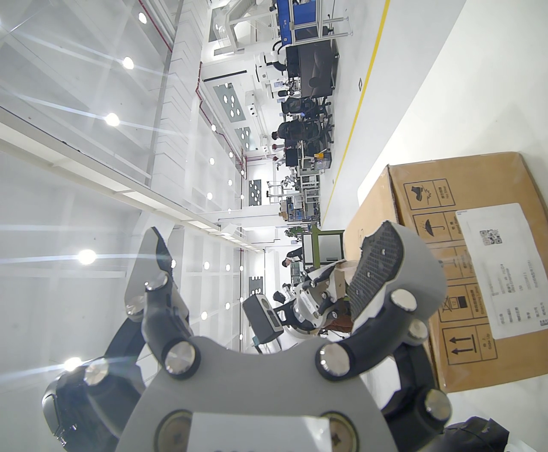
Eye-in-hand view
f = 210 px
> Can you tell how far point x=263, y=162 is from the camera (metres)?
Point x=263, y=162 has a depth from the camera of 6.62 metres.
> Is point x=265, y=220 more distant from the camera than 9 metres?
No
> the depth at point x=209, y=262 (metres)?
The distance from the camera to point x=209, y=262 is 5.95 metres.
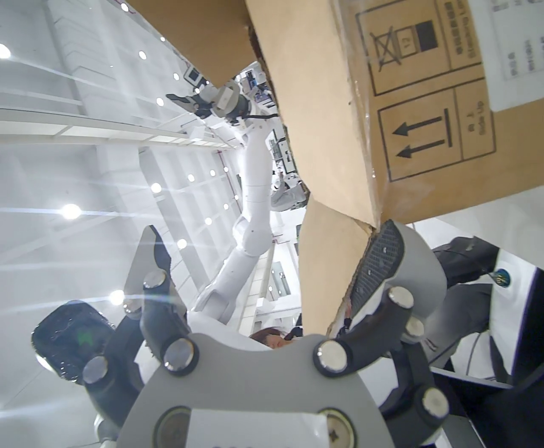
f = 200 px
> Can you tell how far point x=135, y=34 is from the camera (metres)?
Point x=135, y=34 has a depth from the camera of 4.43 metres.
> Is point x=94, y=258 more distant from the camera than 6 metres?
No
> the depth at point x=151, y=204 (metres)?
The distance from the camera to point x=151, y=204 is 4.59 metres.
